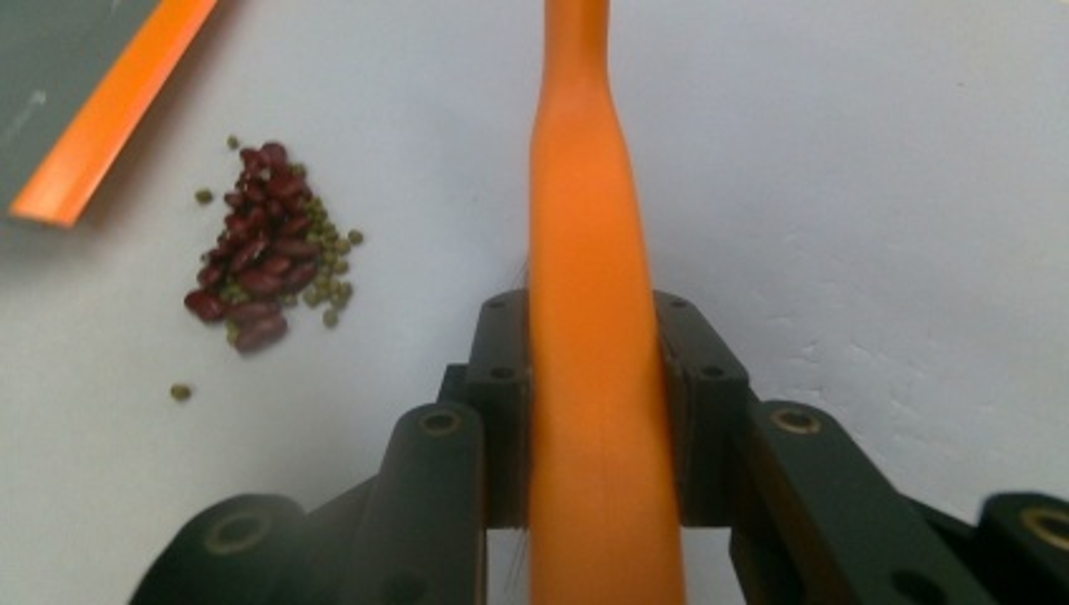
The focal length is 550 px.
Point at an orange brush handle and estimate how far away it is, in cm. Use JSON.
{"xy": [606, 560], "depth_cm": 7.0}
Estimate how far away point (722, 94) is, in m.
0.224
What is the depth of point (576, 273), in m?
0.097
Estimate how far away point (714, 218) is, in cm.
19.2
